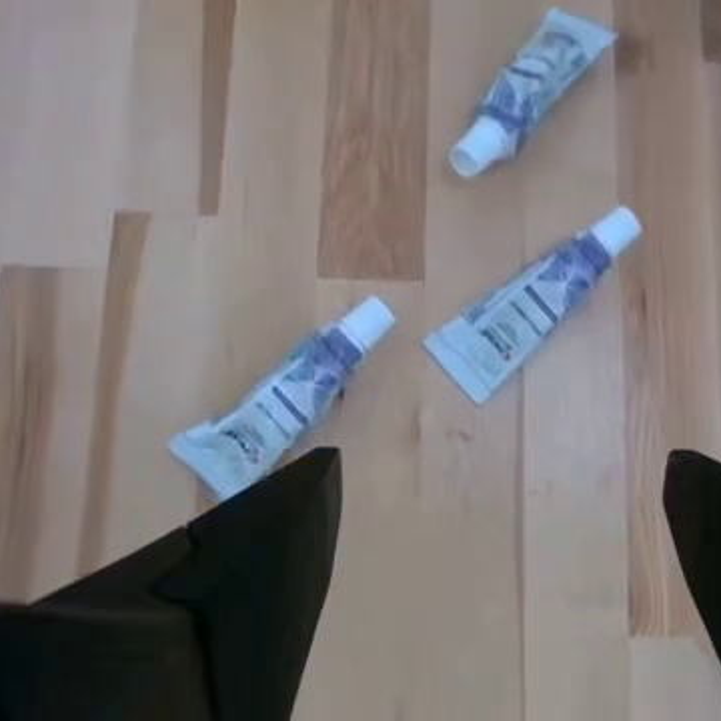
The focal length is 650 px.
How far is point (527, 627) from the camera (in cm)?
26.3
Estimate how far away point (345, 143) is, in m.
0.29
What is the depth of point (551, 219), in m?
0.29
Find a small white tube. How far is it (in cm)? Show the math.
Pixel: (569, 41)
Edges: (500, 72), (545, 111)
Apparent size = √((545 - 500)² + (111 - 72)²) = 60 px
True size ≈ 2.6 cm
Depth = focal length · true size / apparent size = 650 · 2.6 / 60 = 28.2 cm
